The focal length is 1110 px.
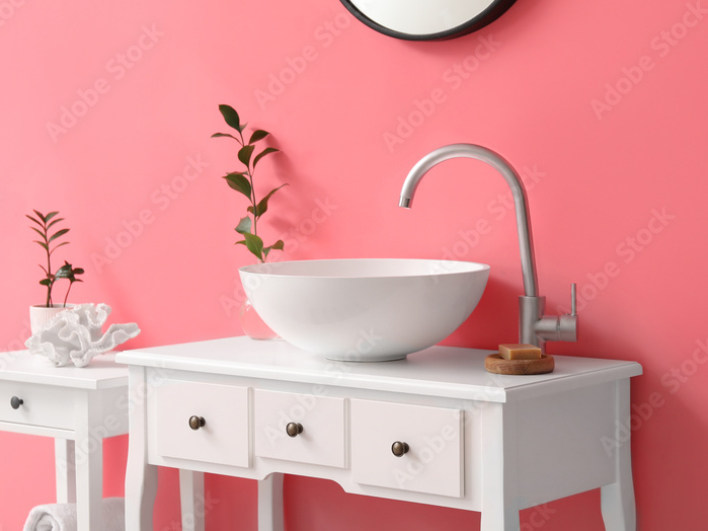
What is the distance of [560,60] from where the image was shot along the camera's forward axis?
2.01 metres

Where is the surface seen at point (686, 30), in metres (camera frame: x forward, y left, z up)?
(1.88, -0.57, 0.40)

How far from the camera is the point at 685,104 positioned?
1.89 metres

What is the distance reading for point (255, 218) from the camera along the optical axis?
93.0 inches

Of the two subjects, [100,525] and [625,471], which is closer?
[625,471]

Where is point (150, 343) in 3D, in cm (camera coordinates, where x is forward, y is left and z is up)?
(262, 48, -18)

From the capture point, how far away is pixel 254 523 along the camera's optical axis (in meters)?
2.49

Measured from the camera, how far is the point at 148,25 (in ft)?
8.48

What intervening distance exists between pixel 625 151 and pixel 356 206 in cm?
58

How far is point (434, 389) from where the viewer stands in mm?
1722

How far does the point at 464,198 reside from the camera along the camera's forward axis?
2142 millimetres

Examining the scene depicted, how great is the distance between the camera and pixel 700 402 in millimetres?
1888

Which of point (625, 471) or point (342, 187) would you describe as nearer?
point (625, 471)

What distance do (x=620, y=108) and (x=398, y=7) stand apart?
496mm

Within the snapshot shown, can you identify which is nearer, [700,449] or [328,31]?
[700,449]

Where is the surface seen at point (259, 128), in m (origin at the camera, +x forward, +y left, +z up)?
(2.42, 0.20, 0.30)

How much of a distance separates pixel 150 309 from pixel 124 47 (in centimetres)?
62

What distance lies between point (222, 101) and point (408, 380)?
3.19 feet

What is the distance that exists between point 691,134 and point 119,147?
4.49 ft

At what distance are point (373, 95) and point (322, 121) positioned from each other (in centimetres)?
13

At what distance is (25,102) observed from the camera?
2826 mm
